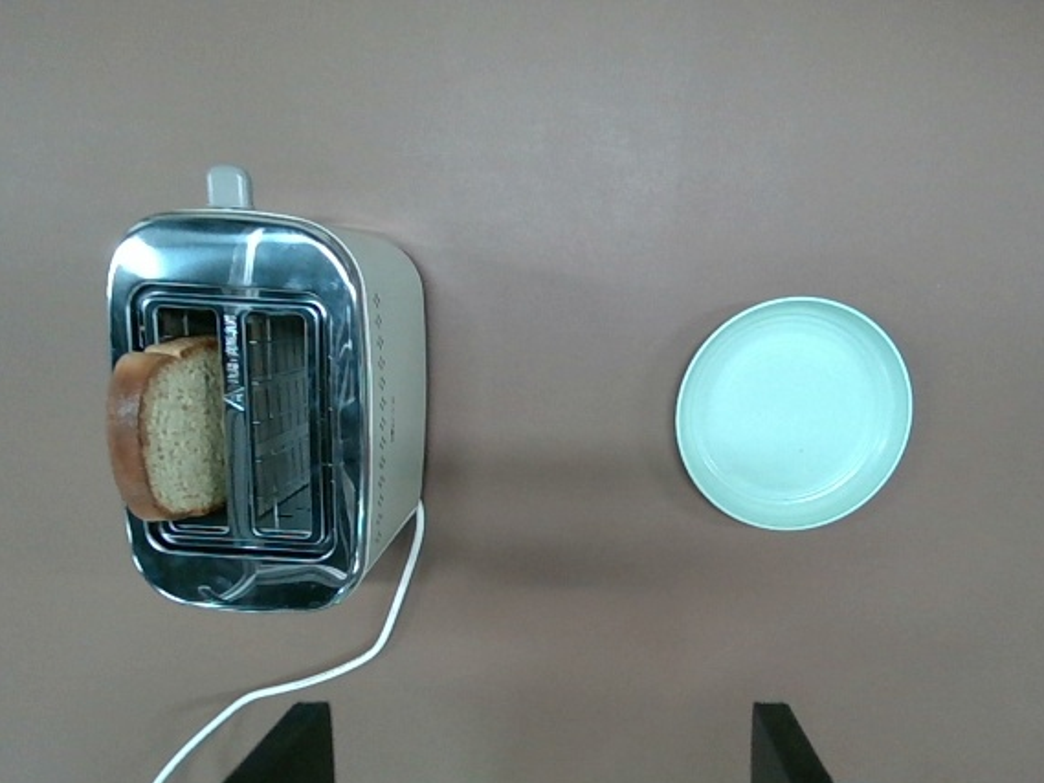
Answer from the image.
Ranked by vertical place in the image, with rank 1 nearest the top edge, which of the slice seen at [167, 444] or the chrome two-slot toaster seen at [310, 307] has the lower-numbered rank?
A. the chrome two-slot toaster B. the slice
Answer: A. the chrome two-slot toaster
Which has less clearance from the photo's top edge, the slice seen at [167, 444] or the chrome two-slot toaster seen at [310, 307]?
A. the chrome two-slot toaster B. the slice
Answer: A. the chrome two-slot toaster
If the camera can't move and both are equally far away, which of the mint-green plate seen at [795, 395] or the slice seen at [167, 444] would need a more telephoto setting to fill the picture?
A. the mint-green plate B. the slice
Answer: B. the slice
